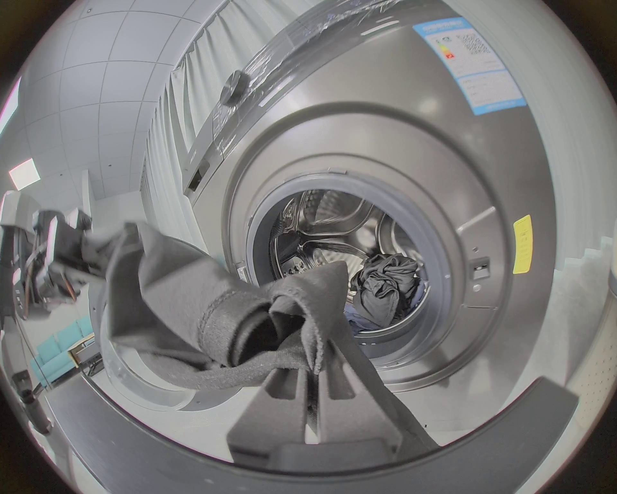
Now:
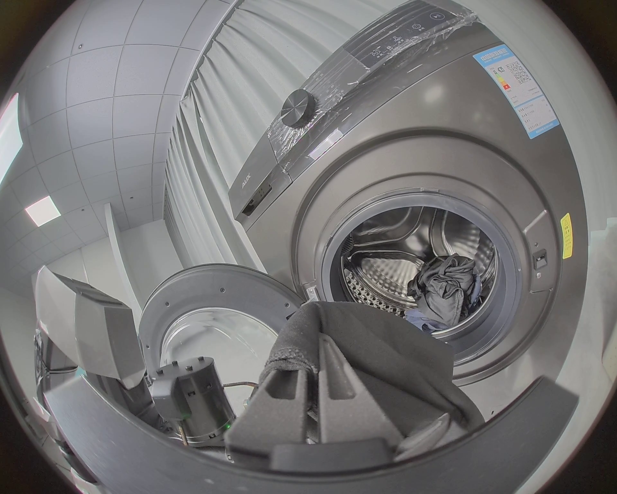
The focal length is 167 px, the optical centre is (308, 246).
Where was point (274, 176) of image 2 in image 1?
[211, 153]
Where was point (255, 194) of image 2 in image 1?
[197, 170]
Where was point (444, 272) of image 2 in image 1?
[383, 271]
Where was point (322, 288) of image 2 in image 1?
[248, 268]
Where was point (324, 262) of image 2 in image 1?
[248, 242]
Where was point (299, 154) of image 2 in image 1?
[230, 132]
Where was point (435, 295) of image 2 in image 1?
[370, 292]
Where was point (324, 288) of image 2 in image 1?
[249, 268]
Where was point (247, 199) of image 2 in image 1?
[192, 174]
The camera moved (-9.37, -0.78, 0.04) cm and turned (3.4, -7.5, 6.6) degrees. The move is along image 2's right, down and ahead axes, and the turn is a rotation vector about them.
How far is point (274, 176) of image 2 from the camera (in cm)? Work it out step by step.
In image 1: (211, 153)
Lens distortion: too large to triangulate
Depth by eye ≈ 27.4 cm
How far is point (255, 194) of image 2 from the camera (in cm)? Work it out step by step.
In image 1: (197, 170)
Lens distortion: too large to triangulate
Depth by eye ≈ 31.7 cm
